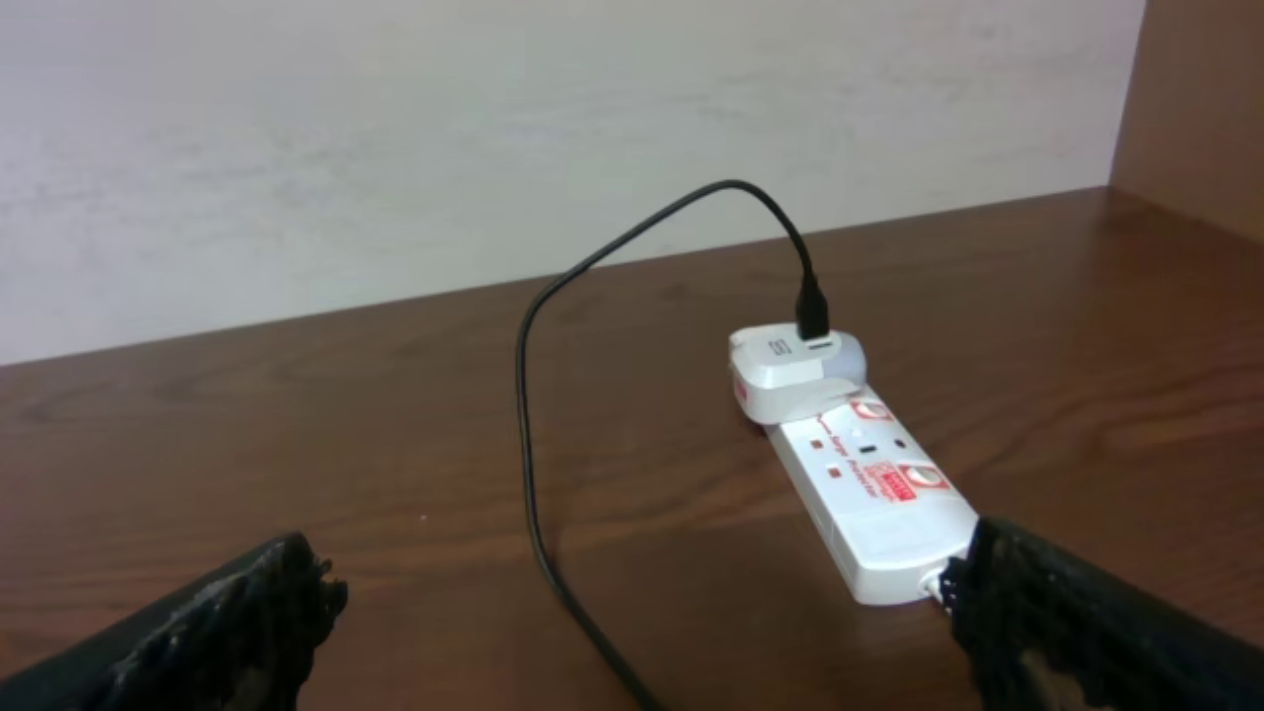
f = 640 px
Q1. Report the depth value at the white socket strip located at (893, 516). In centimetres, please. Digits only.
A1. 28.0

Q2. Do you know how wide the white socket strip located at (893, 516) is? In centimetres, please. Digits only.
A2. 6.3

